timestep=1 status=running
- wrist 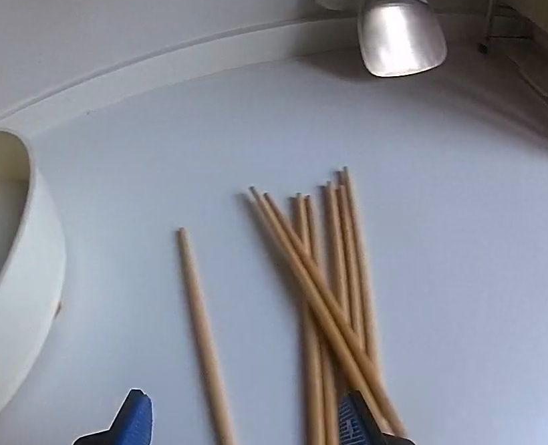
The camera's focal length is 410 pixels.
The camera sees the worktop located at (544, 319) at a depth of 9 in.
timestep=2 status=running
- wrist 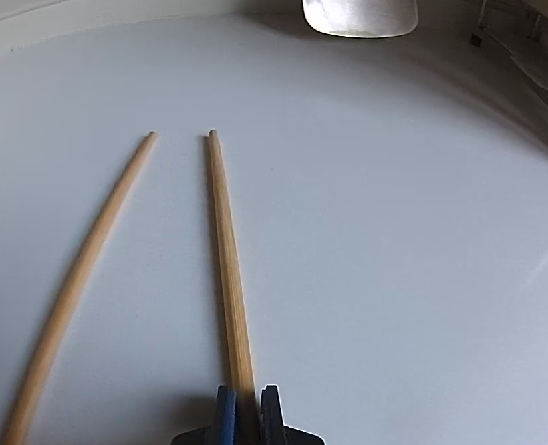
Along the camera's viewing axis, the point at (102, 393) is 5 in out.
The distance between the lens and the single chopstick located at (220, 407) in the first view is 8 in.
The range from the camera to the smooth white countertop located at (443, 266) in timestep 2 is 6 in.
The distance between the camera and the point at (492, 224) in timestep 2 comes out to 7 in.
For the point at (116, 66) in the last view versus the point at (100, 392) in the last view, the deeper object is the point at (116, 66) in the last view.
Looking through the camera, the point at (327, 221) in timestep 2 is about 7 in away.
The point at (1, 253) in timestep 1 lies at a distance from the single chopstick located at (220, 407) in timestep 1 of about 8 in.
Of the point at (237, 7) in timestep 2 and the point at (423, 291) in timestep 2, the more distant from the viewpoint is the point at (237, 7) in timestep 2.
